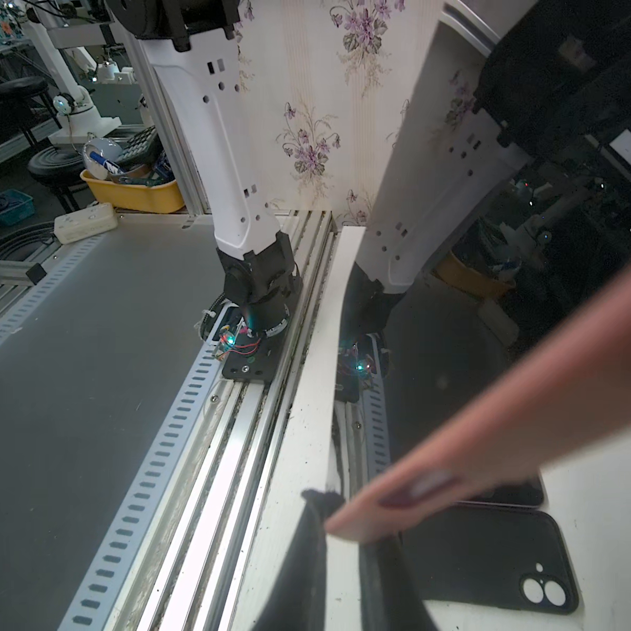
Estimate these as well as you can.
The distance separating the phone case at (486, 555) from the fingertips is 307 millimeters.
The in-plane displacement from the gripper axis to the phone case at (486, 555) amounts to 134 millimeters right and 243 millimeters down.
